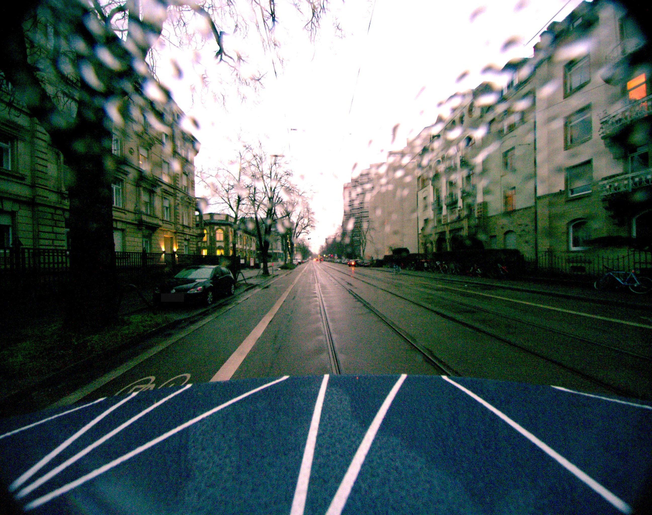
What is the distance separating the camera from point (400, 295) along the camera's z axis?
392 inches

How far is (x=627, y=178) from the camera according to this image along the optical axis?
1151 centimetres

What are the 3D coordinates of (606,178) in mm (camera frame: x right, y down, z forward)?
(16082, -4661, 13177)

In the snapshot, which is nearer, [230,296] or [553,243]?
[230,296]

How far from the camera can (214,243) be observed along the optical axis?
38.8 metres

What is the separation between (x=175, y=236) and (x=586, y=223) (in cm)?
3460

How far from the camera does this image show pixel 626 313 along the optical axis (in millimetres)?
6566

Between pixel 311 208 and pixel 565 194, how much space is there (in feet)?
137

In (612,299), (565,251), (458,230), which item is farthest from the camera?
(458,230)

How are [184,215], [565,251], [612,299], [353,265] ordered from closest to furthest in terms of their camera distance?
[612,299], [565,251], [184,215], [353,265]

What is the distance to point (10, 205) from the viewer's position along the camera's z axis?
36.4 ft

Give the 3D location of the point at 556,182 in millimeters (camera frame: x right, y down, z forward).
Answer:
(16286, -5527, 16301)

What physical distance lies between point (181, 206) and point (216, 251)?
47.2ft

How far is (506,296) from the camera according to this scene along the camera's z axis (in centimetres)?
934

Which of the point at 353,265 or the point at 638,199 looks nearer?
the point at 638,199

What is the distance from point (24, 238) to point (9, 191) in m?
2.26

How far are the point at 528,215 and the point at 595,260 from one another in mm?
5604

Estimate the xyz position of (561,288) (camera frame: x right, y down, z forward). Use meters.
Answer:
(10.41, 1.27, 10.18)

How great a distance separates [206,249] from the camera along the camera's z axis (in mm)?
39812

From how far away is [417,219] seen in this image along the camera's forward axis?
1693 inches

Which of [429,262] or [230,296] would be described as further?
[429,262]

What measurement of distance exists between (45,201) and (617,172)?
31556mm

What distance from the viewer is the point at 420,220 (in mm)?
36744
